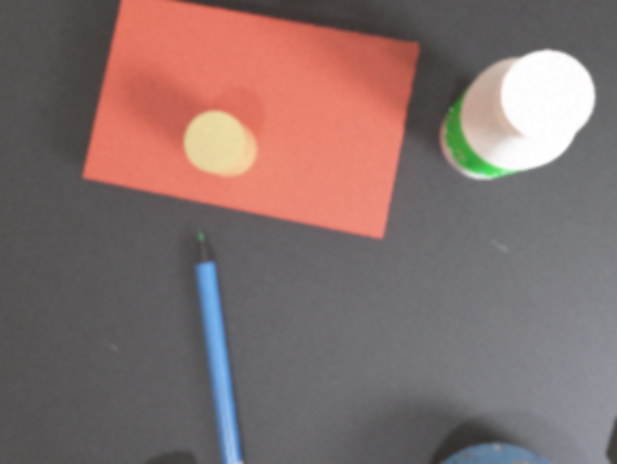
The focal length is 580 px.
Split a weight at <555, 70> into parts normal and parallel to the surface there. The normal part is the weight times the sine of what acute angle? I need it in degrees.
90
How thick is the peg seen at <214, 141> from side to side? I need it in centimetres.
2.7
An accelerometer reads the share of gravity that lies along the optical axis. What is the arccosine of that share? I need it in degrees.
6
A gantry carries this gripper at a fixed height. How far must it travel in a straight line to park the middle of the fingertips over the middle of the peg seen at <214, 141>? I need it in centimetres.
7.7
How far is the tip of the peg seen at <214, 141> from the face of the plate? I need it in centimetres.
3.0
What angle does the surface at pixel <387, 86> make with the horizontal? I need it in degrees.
0
